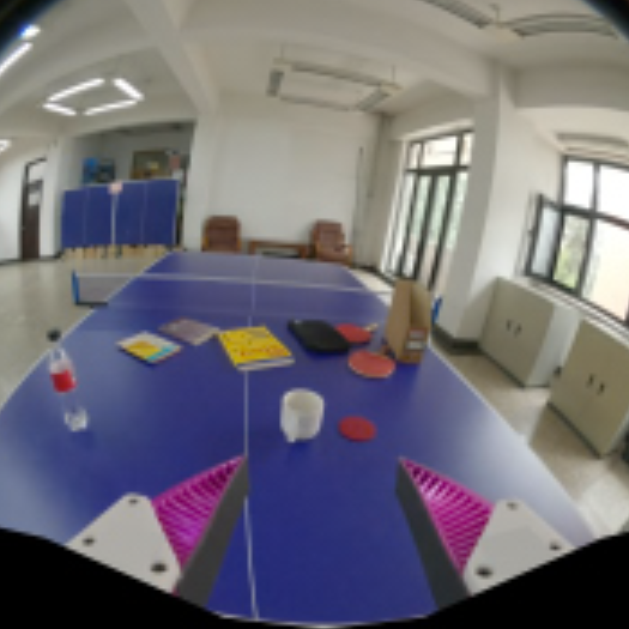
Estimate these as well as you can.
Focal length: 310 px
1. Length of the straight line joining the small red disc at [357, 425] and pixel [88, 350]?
89.9 centimeters
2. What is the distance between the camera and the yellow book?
That's 101.7 centimeters.
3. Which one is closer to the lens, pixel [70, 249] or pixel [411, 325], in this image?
Pixel [411, 325] is closer to the camera.
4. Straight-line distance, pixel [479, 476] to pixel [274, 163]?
Estimated: 642.3 centimeters.
